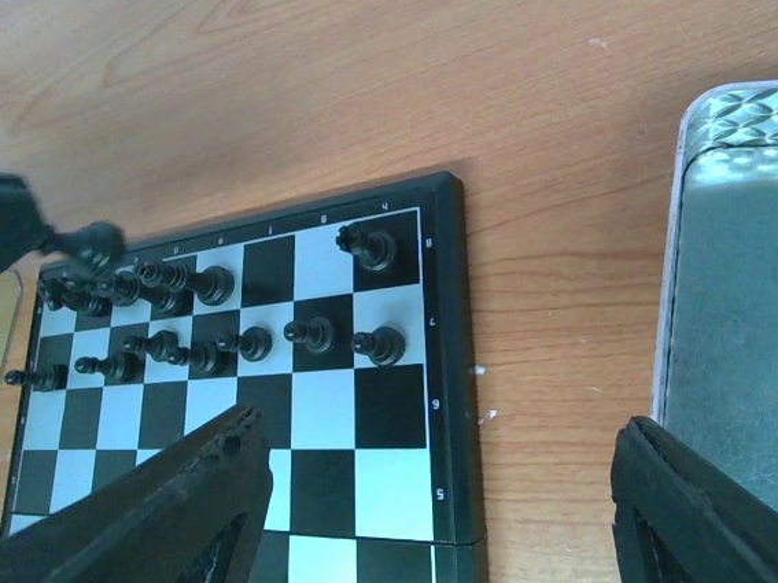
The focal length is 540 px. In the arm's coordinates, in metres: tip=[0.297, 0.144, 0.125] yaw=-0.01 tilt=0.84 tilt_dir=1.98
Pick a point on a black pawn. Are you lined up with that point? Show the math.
Black pawn: pixel (382, 346)
Spot straight below the gripper: (581, 414)
Error right in the picture ~ -0.069 m
Error up in the picture ~ 0.025 m
Picture right, in the arm's axes = (cos(yaw), sin(yaw)) = (cos(-0.01), sin(-0.01)) = (1.000, -0.010)
Picture up, in the arm's axes = (-sin(yaw), cos(yaw)) = (0.010, 1.000)
Move = error right * picture right + error up * picture up = -0.069 * (1.000, -0.010) + 0.025 * (0.010, 1.000) = (-0.069, 0.026) m
Target = tip + move = (0.297, 0.144) + (-0.069, 0.026) = (0.228, 0.170) m
Distance to move = sqrt((-0.069)**2 + 0.026**2) = 0.074 m
Lined up (within 0.02 m)? 0.074 >= 0.02, so no
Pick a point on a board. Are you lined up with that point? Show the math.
Board: pixel (376, 494)
Spot straight below the gripper: (581, 414)
Error right in the picture ~ -0.076 m
Error up in the picture ~ -0.030 m
Picture right, in the arm's axes = (cos(yaw), sin(yaw)) = (cos(-0.01), sin(-0.01)) = (1.000, -0.010)
Picture up, in the arm's axes = (-sin(yaw), cos(yaw)) = (0.010, 1.000)
Move = error right * picture right + error up * picture up = -0.076 * (1.000, -0.010) + (-0.030) * (0.010, 1.000) = (-0.076, -0.029) m
Target = tip + move = (0.297, 0.144) + (-0.076, -0.029) = (0.221, 0.115) m
Distance to move = sqrt((-0.076)**2 + (-0.029)**2) = 0.081 m
Lined up (within 0.02 m)? 0.081 >= 0.02, so no
